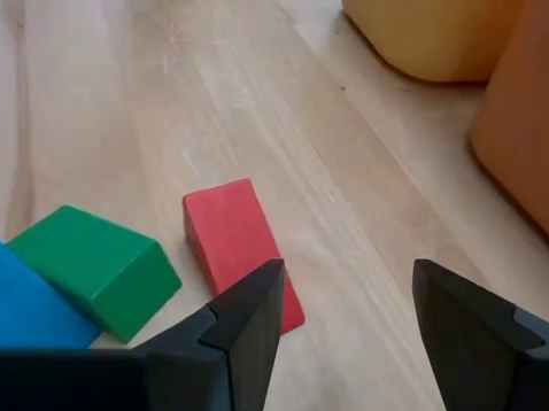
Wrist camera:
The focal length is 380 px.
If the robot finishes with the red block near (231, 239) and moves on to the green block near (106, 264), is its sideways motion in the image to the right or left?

Left

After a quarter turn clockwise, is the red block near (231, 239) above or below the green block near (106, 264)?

Below

